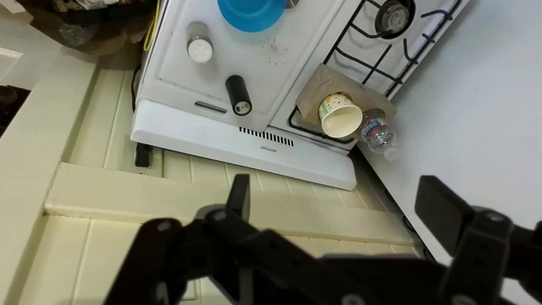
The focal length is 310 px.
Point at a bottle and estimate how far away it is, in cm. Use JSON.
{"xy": [198, 42], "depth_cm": 50.1}
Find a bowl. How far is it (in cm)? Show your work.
Position in the image: (253, 13)
Edges: (223, 16), (280, 16)
Apparent size = 280 - 223 = 57 px
Physical size: about 10.1 cm
Depth = focal length * physical size / apparent size = 310 * 10.1 / 57 = 54.9 cm
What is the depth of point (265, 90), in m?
0.692
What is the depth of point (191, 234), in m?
0.112
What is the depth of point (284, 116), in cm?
79.0
